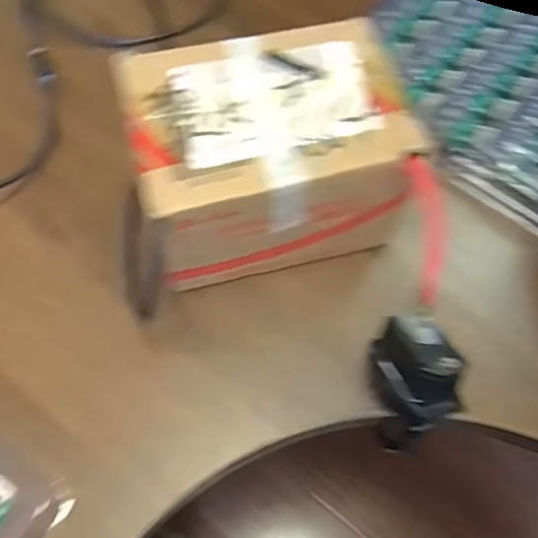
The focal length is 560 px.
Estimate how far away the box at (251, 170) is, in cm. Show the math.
Edge pixels: (137, 191), (423, 128)
Real span ≈ 16.7 cm
Span in pixels = √((423 - 137)² + (191 - 128)²) = 293 px
Depth = focal length · real span / span in pixels = 560 · 16.7 / 293 = 31.9 cm
